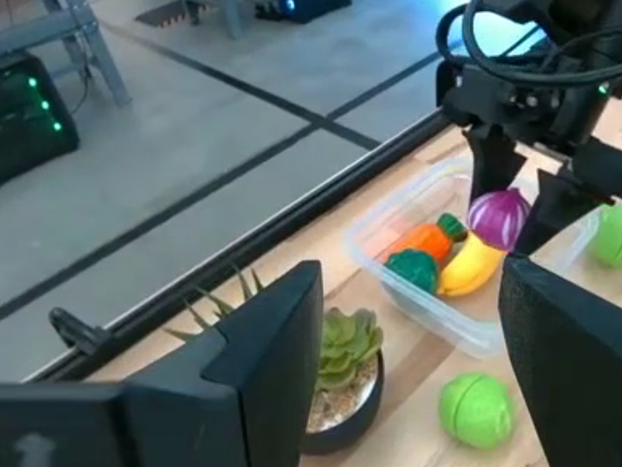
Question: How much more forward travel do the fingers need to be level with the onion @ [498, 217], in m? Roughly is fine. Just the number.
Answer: 0.26

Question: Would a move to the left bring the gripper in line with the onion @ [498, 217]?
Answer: No.

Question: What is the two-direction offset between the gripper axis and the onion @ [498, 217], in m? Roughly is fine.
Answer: right 0.09; down 0.10

